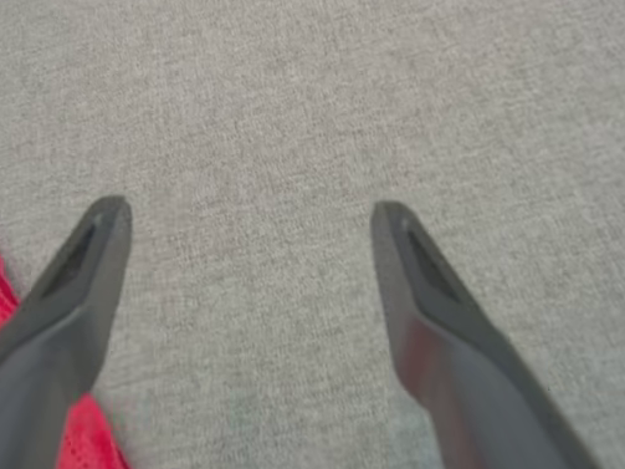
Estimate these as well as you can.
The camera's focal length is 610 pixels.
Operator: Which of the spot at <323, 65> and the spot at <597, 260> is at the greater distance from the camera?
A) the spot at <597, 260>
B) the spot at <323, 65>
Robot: B
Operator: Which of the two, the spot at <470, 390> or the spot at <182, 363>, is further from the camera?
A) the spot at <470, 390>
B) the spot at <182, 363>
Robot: B
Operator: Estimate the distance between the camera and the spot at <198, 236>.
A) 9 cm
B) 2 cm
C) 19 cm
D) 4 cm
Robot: C
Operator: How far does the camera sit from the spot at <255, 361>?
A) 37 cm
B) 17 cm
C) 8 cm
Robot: B
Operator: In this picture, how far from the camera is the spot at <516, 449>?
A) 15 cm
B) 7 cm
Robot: B
